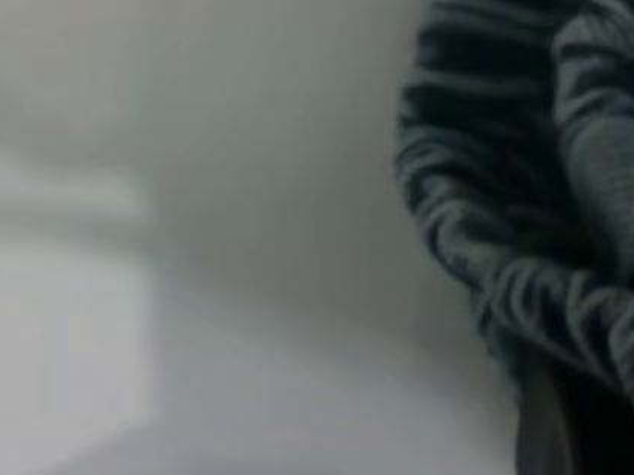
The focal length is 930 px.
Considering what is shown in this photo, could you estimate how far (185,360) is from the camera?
0.398 ft

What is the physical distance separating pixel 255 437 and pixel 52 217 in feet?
0.128

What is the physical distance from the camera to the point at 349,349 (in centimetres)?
12.6

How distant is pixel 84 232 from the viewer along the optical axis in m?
0.119

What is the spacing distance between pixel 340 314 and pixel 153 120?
0.036m

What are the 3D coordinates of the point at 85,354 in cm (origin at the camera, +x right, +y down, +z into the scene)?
(-3.0, 1.5, 11.9)

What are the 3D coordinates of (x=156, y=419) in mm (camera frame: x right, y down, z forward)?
(-21, 24, 121)

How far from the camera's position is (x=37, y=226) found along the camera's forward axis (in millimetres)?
118

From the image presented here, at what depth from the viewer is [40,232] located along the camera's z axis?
11.8 cm

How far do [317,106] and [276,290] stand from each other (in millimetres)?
26

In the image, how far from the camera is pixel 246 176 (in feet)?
0.406

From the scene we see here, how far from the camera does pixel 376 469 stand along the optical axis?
0.416 feet

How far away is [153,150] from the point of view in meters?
0.122

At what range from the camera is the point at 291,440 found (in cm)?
12.4

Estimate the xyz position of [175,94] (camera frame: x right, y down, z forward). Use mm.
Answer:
(-19, -19, 122)
